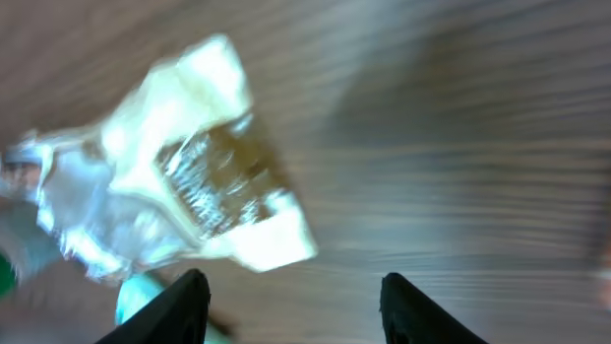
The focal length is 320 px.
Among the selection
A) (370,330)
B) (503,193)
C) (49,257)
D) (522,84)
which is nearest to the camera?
(522,84)

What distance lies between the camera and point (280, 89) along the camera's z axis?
0.597 feet

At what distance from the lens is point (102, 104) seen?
0.23 meters

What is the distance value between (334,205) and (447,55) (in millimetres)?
106

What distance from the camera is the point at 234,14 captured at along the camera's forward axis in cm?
17.1

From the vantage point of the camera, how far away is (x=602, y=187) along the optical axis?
15.4 centimetres

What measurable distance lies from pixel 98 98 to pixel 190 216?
11.1 cm

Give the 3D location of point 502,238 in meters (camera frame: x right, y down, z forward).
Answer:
(0.111, 0.037, 0.181)

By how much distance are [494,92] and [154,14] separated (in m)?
0.19

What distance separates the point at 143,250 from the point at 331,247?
15.1 centimetres

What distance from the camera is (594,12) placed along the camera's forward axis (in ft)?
0.42

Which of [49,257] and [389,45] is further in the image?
[49,257]

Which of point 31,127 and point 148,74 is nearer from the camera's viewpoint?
point 148,74

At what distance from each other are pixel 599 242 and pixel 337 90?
0.16 m

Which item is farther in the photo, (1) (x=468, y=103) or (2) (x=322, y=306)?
(2) (x=322, y=306)

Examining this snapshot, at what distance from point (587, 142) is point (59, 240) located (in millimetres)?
366

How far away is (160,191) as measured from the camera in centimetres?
20.3

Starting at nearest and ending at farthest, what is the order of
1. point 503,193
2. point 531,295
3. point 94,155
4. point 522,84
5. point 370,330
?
point 522,84
point 503,193
point 531,295
point 94,155
point 370,330

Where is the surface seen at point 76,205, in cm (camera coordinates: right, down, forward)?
(-17.7, 2.6, 24.3)

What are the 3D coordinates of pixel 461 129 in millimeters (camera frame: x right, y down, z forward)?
(79, -21, 162)

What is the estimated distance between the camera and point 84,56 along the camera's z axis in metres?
0.21

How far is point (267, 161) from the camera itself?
20.0cm

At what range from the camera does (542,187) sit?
0.16 metres
